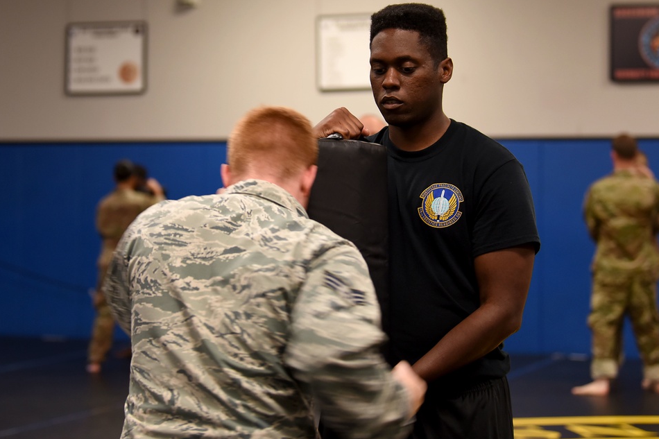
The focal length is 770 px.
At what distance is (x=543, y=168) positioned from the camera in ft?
27.4

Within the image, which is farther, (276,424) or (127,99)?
(127,99)

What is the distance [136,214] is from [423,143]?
561 cm

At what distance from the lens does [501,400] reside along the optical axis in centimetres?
200

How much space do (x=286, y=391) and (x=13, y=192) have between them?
892 centimetres

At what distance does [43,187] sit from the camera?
30.7ft

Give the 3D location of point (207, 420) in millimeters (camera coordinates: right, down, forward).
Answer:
(-220, 364, 1393)

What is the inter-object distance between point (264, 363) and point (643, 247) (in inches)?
217

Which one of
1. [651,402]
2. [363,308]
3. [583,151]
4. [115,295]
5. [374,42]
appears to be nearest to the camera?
[363,308]

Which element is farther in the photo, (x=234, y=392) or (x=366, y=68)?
(x=366, y=68)

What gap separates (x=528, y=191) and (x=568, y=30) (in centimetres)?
713

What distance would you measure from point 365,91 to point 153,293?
24.1 ft

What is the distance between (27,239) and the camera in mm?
9403

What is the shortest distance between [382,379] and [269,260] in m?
0.30

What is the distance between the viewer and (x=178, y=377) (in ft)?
4.68

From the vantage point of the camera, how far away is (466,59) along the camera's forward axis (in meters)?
8.54

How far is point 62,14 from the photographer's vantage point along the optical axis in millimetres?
9359

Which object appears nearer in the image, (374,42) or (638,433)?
(374,42)

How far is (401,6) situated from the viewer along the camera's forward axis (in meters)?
1.98

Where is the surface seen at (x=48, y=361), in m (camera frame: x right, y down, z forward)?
(-2.81, 1.42, 7.70)

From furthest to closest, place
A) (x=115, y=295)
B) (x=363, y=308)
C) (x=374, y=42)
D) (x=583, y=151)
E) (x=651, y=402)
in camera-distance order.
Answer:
1. (x=583, y=151)
2. (x=651, y=402)
3. (x=374, y=42)
4. (x=115, y=295)
5. (x=363, y=308)

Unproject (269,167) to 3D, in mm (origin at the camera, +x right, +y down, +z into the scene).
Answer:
(-121, -105, 1557)

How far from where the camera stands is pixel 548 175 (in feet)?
27.3
